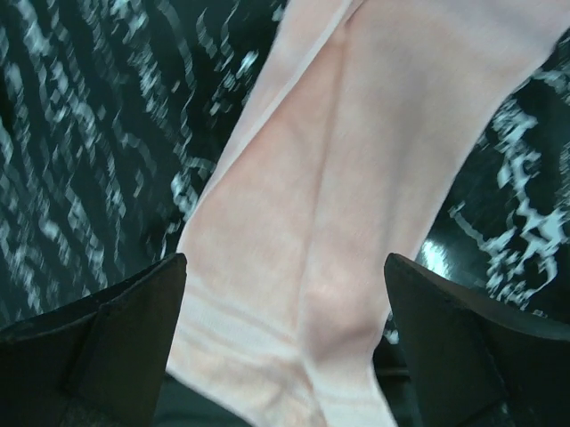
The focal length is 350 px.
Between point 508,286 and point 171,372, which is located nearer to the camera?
point 508,286

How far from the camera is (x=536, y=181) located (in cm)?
26.7

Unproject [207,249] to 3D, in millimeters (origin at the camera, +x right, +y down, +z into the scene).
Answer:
(-88, 35, 378)

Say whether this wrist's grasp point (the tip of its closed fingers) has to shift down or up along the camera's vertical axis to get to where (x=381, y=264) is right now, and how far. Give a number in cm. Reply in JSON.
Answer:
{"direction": "down", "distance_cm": 2.4}

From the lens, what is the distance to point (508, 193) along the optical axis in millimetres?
275

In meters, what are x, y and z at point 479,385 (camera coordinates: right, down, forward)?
(0.042, 0.037, 0.077)

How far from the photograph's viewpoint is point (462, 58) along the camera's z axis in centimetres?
26.0

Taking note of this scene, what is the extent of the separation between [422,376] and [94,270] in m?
0.441

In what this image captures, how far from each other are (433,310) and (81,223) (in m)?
0.447

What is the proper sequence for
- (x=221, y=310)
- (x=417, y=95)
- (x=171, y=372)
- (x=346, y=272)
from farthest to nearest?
(x=171, y=372), (x=221, y=310), (x=346, y=272), (x=417, y=95)

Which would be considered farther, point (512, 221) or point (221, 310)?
point (221, 310)

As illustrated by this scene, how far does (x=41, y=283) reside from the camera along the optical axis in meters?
0.482

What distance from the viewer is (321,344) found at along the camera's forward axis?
1.179 feet

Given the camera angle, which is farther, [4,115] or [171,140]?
[4,115]

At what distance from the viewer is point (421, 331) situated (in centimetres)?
10.9

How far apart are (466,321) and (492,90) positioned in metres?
0.241

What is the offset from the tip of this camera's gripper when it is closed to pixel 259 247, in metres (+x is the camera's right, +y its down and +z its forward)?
(-0.028, 0.012, 0.207)

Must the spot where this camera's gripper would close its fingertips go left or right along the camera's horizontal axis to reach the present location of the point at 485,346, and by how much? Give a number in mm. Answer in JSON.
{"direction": "right", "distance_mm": 44}

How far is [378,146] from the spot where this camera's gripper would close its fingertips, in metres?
0.182

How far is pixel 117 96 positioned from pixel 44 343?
1.225 feet

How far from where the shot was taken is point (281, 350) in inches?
14.85

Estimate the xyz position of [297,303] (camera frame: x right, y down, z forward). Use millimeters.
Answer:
(10, 89, 358)

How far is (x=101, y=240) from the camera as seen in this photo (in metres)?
0.426

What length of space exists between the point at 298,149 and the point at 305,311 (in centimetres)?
16.4

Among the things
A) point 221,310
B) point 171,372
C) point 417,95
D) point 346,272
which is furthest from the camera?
point 171,372

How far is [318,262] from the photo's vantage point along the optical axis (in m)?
0.339

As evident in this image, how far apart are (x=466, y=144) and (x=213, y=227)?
249mm
